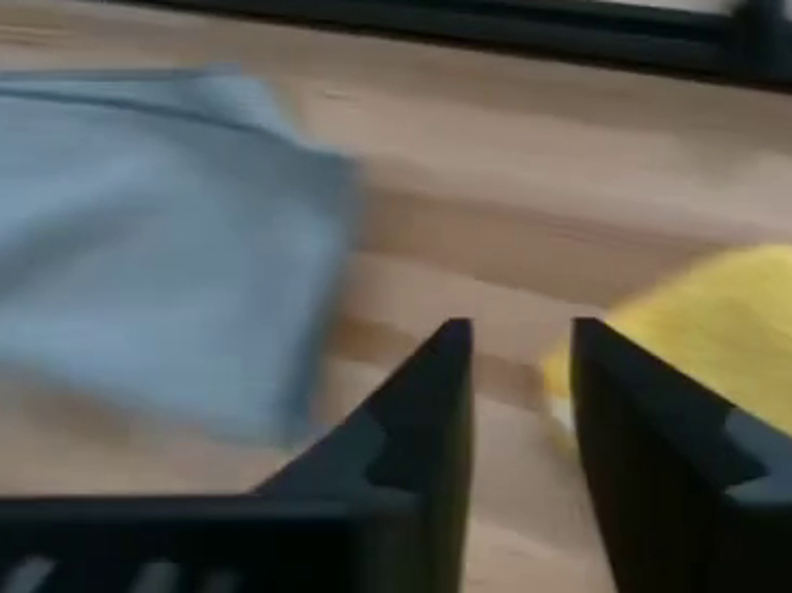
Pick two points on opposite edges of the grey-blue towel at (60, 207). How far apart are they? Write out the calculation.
Actual size ≈ 15.0 cm
Edges: (24, 365), (92, 71)
Apparent size = √((92 − 24)² + (365 − 71)²) = 302 px
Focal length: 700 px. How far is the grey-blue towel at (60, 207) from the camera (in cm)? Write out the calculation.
Distance = focal length × actual size / apparent size = 700 × 15.0 / 302 = 34.8 cm
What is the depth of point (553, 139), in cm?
29.4
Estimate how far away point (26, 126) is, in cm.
36.3
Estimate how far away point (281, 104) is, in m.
0.33
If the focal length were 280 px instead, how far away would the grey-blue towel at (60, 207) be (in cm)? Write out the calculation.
Distance = focal length × actual size / apparent size = 280 × 15.0 / 302 = 13.9 cm
